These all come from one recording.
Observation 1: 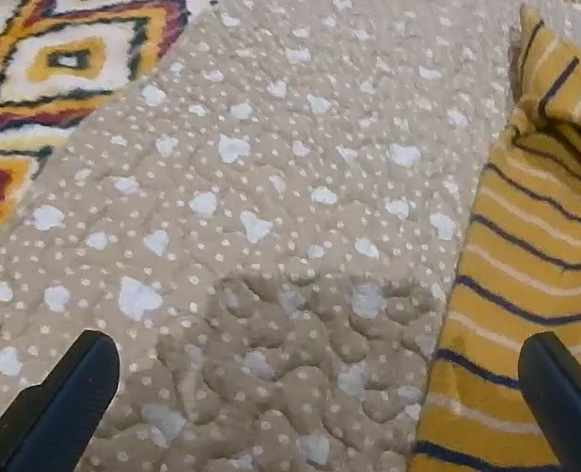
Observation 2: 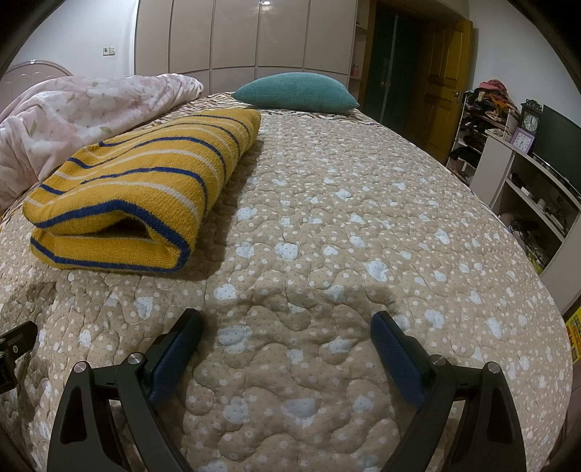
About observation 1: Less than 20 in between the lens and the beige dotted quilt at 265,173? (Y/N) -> Y.
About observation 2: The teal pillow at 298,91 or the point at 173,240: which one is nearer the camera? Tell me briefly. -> The point at 173,240, I think.
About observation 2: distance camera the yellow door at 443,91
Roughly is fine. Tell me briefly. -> Looks like 68 in.
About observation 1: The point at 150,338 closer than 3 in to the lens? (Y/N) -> N.
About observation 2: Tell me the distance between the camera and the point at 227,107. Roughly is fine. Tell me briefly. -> 31 in, roughly.
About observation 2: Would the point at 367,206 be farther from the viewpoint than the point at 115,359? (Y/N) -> Y.
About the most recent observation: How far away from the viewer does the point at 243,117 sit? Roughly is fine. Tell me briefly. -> 9 in from the camera.
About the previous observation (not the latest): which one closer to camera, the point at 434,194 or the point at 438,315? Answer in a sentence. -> The point at 438,315 is nearer.
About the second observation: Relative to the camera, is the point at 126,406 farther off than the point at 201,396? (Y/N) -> N.
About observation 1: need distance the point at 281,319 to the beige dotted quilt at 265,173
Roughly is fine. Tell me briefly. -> Best guess: 3 in.
